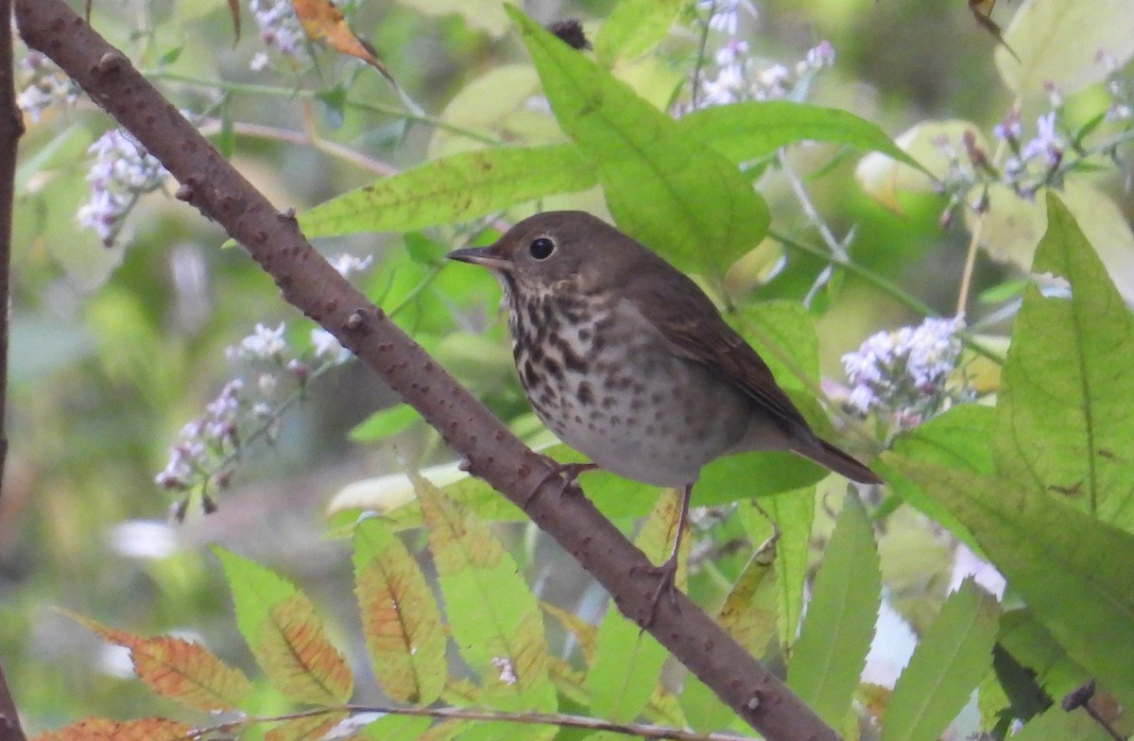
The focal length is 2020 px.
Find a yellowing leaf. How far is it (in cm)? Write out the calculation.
Pixel: (487, 606)
Edges: (414, 474), (552, 733)
Apparent size = sqrt((552 - 414)^2 + (733 - 474)^2) = 293 px
Real size: about 8.8 cm
Distance from the camera = focal length * real size / apparent size = 2020 * 8.8 / 293 = 60.7 cm
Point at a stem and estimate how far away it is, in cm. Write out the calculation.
Pixel: (311, 94)
Edges: (151, 71), (498, 142)
Apparent size = sqrt((498 - 151)^2 + (142 - 71)^2) = 354 px
Real size: about 13.9 cm
Distance from the camera = focal length * real size / apparent size = 2020 * 13.9 / 354 = 79.3 cm
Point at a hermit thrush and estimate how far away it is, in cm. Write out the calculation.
Pixel: (639, 357)
Edges: (492, 245), (880, 480)
Apparent size = sqrt((880 - 492)^2 + (480 - 245)^2) = 454 px
Real size: about 18.5 cm
Distance from the camera = focal length * real size / apparent size = 2020 * 18.5 / 454 = 82.3 cm
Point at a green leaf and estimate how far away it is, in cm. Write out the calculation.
Pixel: (452, 191)
Edges: (300, 222), (585, 162)
Apparent size = sqrt((585 - 300)^2 + (222 - 162)^2) = 291 px
Real size: about 9.7 cm
Distance from the camera = focal length * real size / apparent size = 2020 * 9.7 / 291 = 67.3 cm
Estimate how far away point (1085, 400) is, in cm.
56.9
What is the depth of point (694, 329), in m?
0.840
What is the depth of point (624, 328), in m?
0.829
